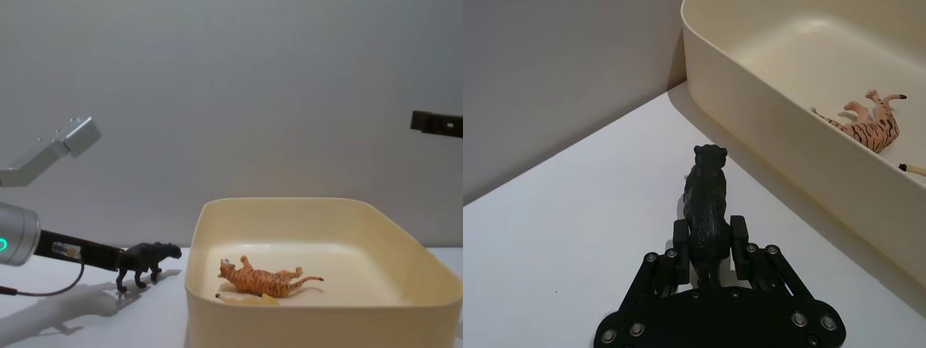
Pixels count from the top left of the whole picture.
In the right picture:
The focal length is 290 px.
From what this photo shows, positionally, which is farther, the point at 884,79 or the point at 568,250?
the point at 884,79

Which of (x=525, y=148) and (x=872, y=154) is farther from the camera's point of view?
(x=525, y=148)

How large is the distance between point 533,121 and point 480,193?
65 millimetres

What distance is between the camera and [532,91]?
0.187 m

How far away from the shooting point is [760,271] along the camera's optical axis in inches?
5.55

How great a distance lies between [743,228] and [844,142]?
0.231 ft

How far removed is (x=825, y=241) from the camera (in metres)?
0.199

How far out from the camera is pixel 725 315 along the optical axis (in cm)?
10.3

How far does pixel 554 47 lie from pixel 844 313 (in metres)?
0.245

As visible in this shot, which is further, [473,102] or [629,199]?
[629,199]

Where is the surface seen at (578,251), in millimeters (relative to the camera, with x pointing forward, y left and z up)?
(186, 77, -53)

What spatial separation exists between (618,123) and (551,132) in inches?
2.24

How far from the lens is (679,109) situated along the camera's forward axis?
10.60 inches

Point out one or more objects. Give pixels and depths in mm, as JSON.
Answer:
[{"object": "black panther toy", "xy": [706, 199], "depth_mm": 164}]

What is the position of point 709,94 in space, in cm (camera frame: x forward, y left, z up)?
(23.1, -1.1, 6.1)

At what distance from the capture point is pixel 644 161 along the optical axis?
0.231m

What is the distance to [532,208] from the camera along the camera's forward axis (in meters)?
0.201

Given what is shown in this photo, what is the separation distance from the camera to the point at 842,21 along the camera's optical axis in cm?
33.7
